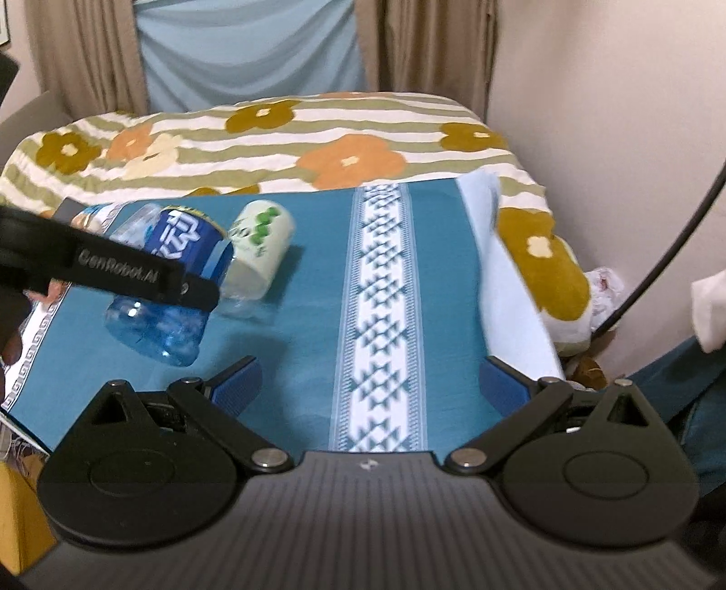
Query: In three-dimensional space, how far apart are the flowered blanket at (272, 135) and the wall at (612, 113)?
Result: 94.5 centimetres
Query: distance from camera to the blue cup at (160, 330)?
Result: 16.2 centimetres
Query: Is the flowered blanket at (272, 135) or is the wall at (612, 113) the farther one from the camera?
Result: the flowered blanket
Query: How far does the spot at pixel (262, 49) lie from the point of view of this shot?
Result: 124.4 centimetres
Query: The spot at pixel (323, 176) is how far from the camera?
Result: 80.5 centimetres
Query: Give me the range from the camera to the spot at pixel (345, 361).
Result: 27.8 centimetres
